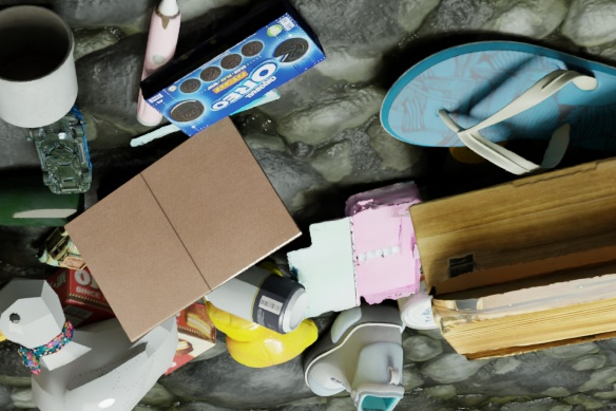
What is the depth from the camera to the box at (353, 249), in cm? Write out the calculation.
Edge pixels: (287, 262), (415, 236)
Physical size across the line of sight ~ 15.7 cm
Size in the image = sqrt((415 - 287)**2 + (262 - 236)**2) = 131 px
Focal length ~ 970 px
Depth = focal length * physical size / size in the image = 970 * 15.7 / 131 = 116.3 cm
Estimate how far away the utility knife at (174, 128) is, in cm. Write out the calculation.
Edge pixels: (129, 143), (279, 92)
Physical size across the line of sight ~ 15.6 cm
Size in the image = sqrt((279 - 129)**2 + (143 - 92)**2) = 158 px
Depth = focal length * physical size / size in the image = 970 * 15.6 / 158 = 95.8 cm
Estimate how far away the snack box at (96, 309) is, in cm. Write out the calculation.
Edge pixels: (47, 280), (217, 331)
Physical size across the line of sight ~ 23.6 cm
Size in the image = sqrt((217 - 47)**2 + (331 - 280)**2) = 177 px
Depth = focal length * physical size / size in the image = 970 * 23.6 / 177 = 129.3 cm
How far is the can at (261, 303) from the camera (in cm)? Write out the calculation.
Edge pixels: (221, 285), (305, 317)
Physical size across the line of sight ~ 10.8 cm
Size in the image = sqrt((305 - 221)**2 + (317 - 285)**2) = 90 px
Depth = focal length * physical size / size in the image = 970 * 10.8 / 90 = 116.4 cm
